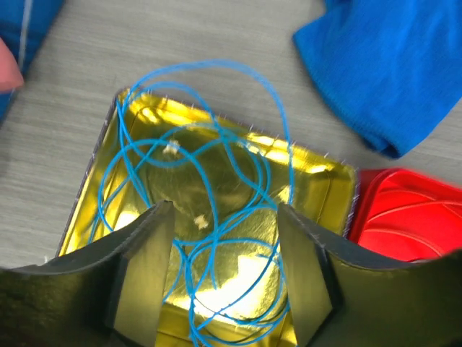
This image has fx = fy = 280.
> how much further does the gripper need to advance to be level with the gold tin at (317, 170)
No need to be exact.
Roughly 0.07 m
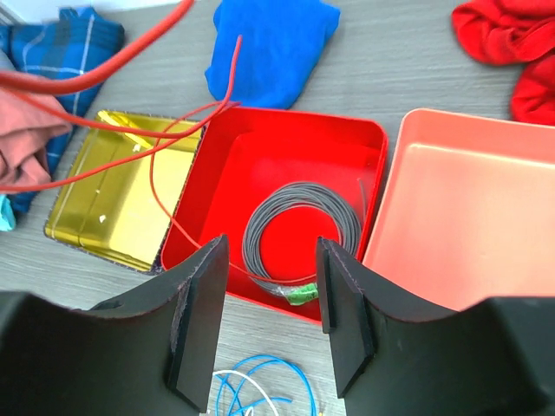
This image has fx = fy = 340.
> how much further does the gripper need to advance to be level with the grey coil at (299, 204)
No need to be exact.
Roughly 0.15 m
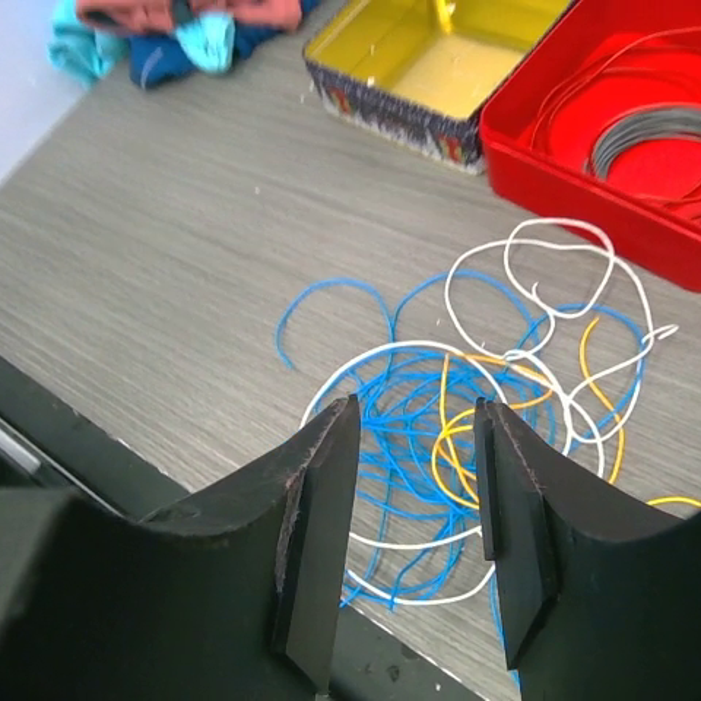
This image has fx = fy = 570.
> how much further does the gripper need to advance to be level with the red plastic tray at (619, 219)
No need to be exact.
Roughly 0.19 m
